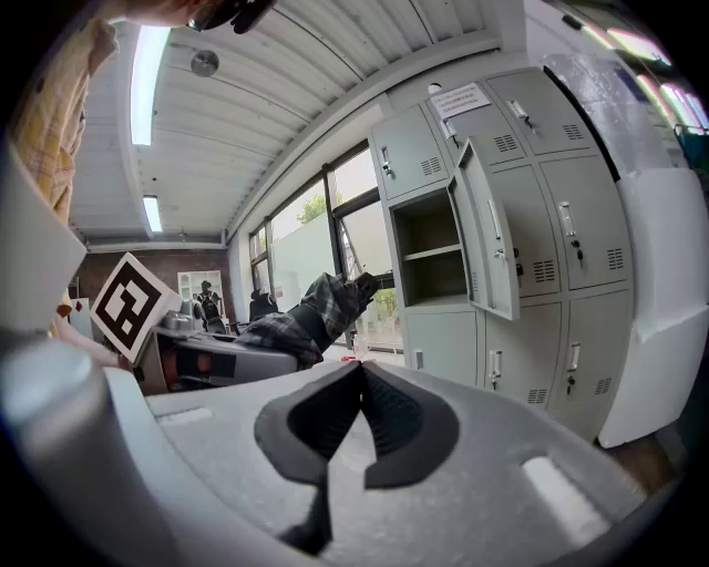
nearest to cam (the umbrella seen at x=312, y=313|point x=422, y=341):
the umbrella seen at x=312, y=313
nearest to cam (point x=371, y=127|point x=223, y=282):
point x=371, y=127
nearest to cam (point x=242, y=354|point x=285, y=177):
point x=242, y=354
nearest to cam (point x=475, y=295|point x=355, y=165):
point x=475, y=295
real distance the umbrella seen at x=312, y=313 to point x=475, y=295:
543 mm
